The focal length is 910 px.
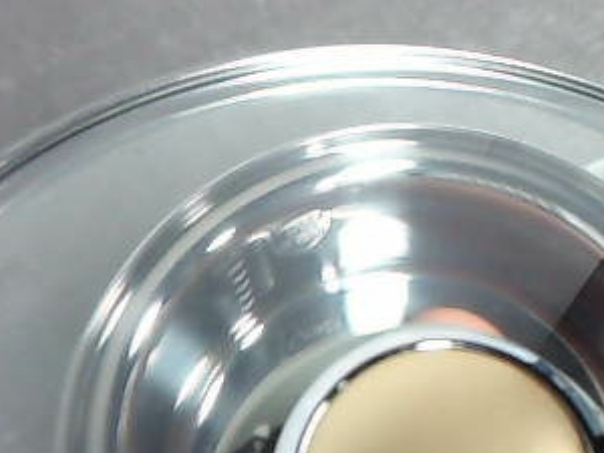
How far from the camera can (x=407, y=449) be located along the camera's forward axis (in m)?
0.108

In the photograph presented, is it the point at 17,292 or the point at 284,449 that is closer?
the point at 284,449

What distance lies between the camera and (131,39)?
0.592 meters

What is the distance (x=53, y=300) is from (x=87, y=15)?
0.448 m

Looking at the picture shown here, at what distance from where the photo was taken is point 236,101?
206 millimetres

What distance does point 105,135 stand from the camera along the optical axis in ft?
0.663

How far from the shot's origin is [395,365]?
0.115m

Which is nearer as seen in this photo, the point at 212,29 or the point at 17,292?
the point at 17,292

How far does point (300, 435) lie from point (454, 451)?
1.9 cm

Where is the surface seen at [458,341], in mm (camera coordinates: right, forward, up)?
(20, 116, -15)

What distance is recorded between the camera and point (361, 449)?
10.9 cm

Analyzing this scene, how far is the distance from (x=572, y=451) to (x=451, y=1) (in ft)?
1.704

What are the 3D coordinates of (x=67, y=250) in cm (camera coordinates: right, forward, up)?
(-4.7, 19.7, -0.5)

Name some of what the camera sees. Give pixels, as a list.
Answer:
- glass [29, 351]

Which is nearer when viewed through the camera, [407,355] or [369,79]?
[407,355]

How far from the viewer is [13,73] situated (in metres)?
0.593

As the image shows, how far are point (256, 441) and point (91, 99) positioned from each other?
474 mm

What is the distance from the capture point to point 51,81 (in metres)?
0.587
